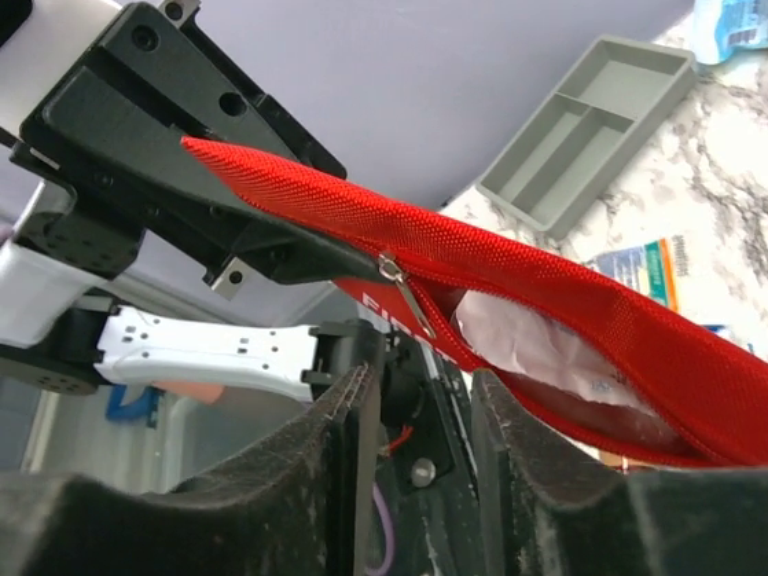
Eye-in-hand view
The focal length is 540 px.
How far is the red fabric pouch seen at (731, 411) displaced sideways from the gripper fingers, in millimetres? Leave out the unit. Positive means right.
78
